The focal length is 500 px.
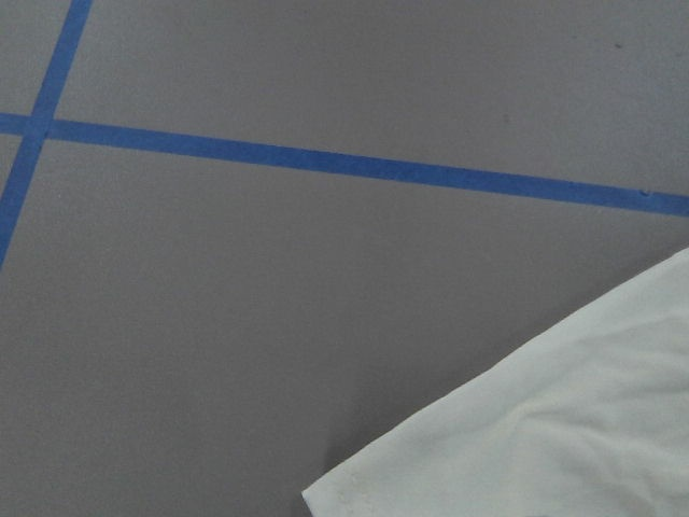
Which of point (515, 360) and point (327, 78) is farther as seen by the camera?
point (327, 78)

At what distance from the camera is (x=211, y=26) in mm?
238

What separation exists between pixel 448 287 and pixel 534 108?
9.5 cm

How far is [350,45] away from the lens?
0.776ft

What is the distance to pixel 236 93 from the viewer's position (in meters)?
0.23

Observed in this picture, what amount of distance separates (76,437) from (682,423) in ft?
0.73

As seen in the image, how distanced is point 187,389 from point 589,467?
14.9 centimetres

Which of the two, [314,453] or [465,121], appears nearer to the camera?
[314,453]

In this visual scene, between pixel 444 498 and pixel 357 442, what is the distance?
0.116ft

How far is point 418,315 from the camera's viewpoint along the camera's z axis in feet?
0.65

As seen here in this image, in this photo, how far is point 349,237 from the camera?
0.683 ft

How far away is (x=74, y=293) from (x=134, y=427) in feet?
0.19

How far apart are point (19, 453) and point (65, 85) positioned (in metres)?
0.16

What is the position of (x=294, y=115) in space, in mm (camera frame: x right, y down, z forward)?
(-23, -65, 225)

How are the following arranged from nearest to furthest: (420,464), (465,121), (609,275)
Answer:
(420,464) → (609,275) → (465,121)

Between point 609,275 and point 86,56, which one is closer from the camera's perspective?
point 609,275

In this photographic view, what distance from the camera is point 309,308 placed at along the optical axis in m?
0.20

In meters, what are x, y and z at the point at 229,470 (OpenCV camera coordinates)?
(-0.042, 0.076, 0.181)

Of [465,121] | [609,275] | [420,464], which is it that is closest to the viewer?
[420,464]

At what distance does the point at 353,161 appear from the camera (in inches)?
8.60

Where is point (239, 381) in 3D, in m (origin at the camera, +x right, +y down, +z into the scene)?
(-0.040, 0.046, 0.190)

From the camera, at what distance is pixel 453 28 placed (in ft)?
0.79

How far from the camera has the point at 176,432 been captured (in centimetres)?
18.5
